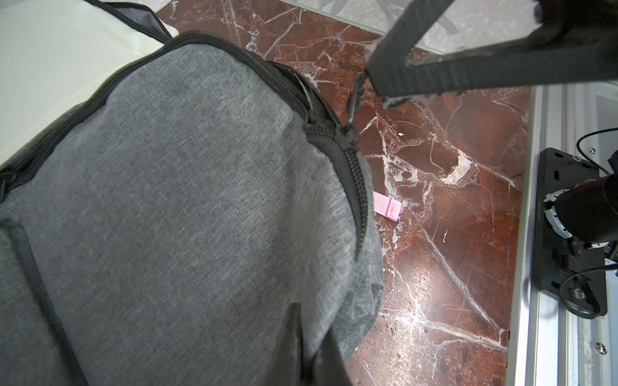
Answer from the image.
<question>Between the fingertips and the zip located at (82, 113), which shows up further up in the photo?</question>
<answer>In the photo, the zip located at (82, 113) appears further up.</answer>
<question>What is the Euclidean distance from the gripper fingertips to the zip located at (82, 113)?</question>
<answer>The zip located at (82, 113) sits 216 millimetres from the gripper's fingertips.</answer>
